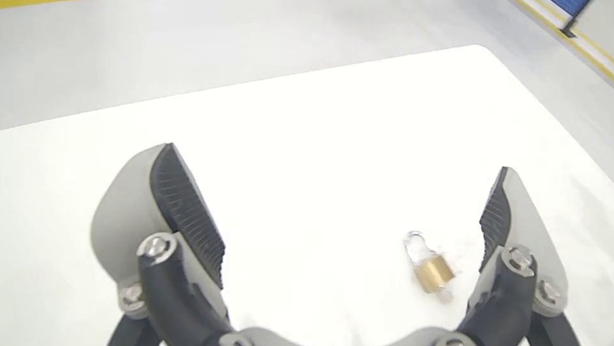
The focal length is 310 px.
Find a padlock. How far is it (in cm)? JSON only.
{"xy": [433, 272], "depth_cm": 38.2}
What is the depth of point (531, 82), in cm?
216.1
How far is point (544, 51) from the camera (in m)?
2.486
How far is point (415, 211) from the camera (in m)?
0.442
